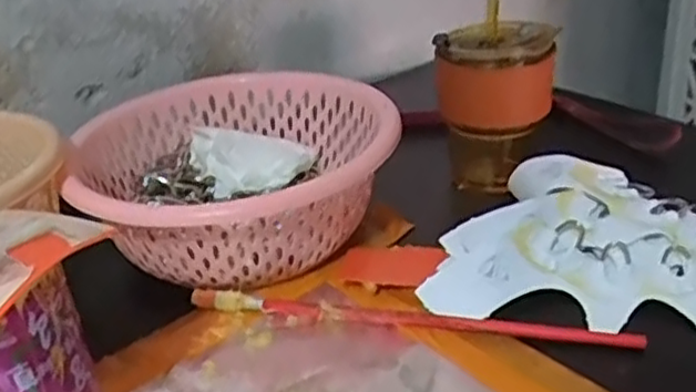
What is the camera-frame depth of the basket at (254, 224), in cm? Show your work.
Edges: (71, 141), (399, 141)
Physical size across the view ≈ 23.6 cm
Apparent size = 399 − 71 = 328 px
Focal length ≈ 740 px
Distance from the camera = focal length × physical size / apparent size = 740 × 23.6 / 328 = 53.2 cm
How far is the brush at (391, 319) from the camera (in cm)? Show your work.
Edges: (191, 298), (646, 339)
Physical size across the view ≈ 26.7 cm
Apparent size = √((646 − 191)² + (339 − 298)²) = 457 px
Distance from the camera = focal length × physical size / apparent size = 740 × 26.7 / 457 = 43.2 cm
